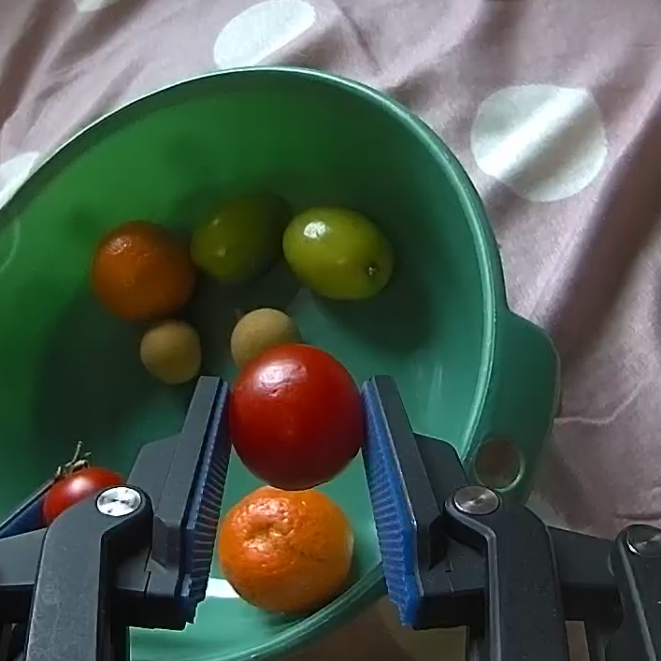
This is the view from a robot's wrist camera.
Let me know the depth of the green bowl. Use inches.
9.2 inches
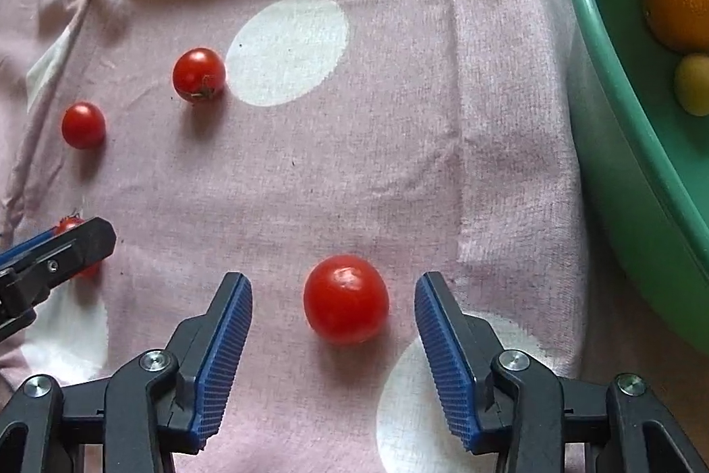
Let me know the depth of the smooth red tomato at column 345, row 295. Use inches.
5.0 inches
